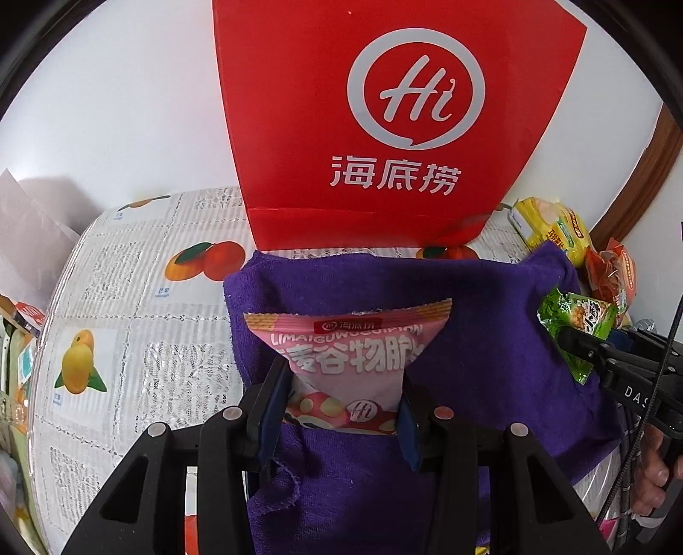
Does the pink snack bag at x=350, y=354 appear closer to the camera than the fruit-print tablecloth at x=141, y=299 in this picture? yep
Does the point at x=354, y=335 appear closer to the camera than the purple towel at x=482, y=333 in this picture? yep
Does the point at x=301, y=299 appear closer to the camera than the tall red paper bag at x=396, y=119 in this picture? nope
Does the point at x=115, y=296 appear closer to the camera than the point at x=165, y=156 in this picture? yep
Does the point at x=402, y=311 appear closer to the camera than the point at x=348, y=114 in this picture? yep
Can you measure the point at x=165, y=156 to the tall red paper bag at x=396, y=119 (cm)? Number only. 26.7
What distance is the point at x=422, y=197 from the camera at (cm)? Number only. 18.7
